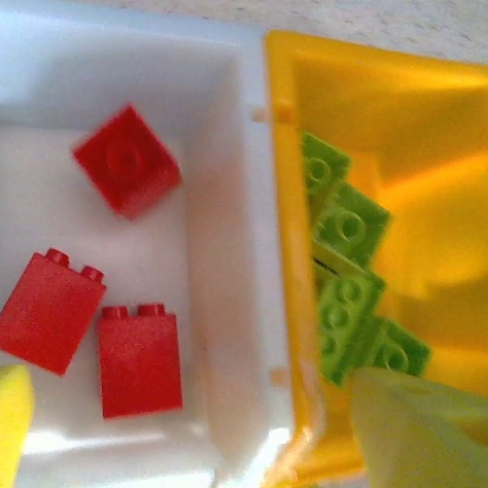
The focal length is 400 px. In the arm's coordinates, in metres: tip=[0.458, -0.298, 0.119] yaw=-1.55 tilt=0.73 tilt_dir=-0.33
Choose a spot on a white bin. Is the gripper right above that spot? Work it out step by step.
White bin: pixel (220, 251)
Going straight down, the gripper lands at: (140, 361)
Gap right in the picture ~ 0.028 m
Gap up in the picture ~ 0.042 m
Picture right, in the arm's axes = (cos(yaw), sin(yaw)) = (cos(-1.55), sin(-1.55)) = (0.021, -1.000)
Picture up, in the arm's axes = (-sin(yaw), cos(yaw)) = (1.000, 0.021)
Move = gap right * picture right + gap up * picture up = 0.028 * (0.021, -1.000) + 0.042 * (1.000, 0.021) = (0.043, -0.027) m
Target = tip + move = (0.458, -0.298) + (0.043, -0.027) = (0.501, -0.325) m
Length of the move = sqrt(0.043**2 + (-0.027)**2) = 0.051 m
Lined up (within 0.02 m)? 0.051 >= 0.02, so no
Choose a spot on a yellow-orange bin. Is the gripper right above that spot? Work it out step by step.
Yellow-orange bin: pixel (431, 117)
Going straight down, the gripper lands at: (140, 361)
Gap right in the picture ~ 0.139 m
Gap up in the picture ~ 0.114 m
Picture right, in the arm's axes = (cos(yaw), sin(yaw)) = (cos(-1.55), sin(-1.55)) = (0.021, -1.000)
Picture up, in the arm's axes = (-sin(yaw), cos(yaw)) = (1.000, 0.021)
Move = gap right * picture right + gap up * picture up = 0.139 * (0.021, -1.000) + 0.114 * (1.000, 0.021) = (0.117, -0.137) m
Target = tip + move = (0.458, -0.298) + (0.117, -0.137) = (0.575, -0.435) m
Length of the move = sqrt(0.117**2 + (-0.137)**2) = 0.180 m
Lined up (within 0.02 m)? 0.180 >= 0.02, so no
